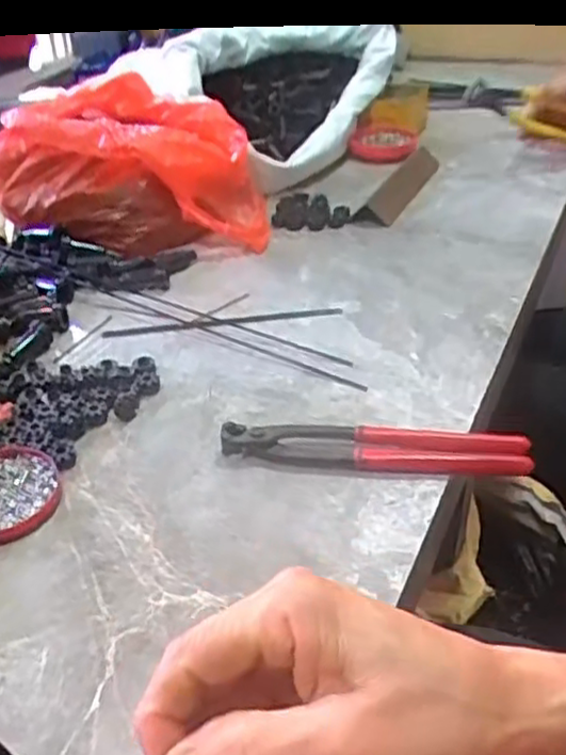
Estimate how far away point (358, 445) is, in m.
0.50
